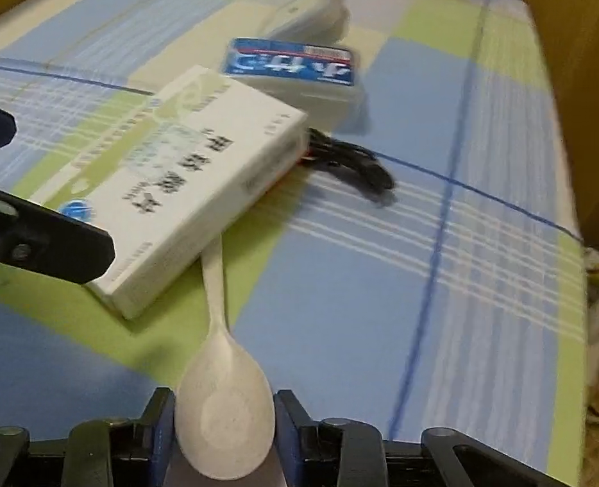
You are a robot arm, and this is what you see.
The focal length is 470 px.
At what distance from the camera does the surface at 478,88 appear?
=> roughly 350 mm
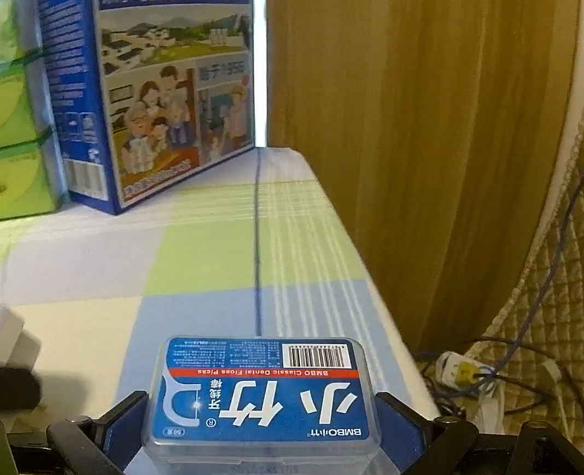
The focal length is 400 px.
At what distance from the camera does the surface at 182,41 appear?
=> roughly 356 mm
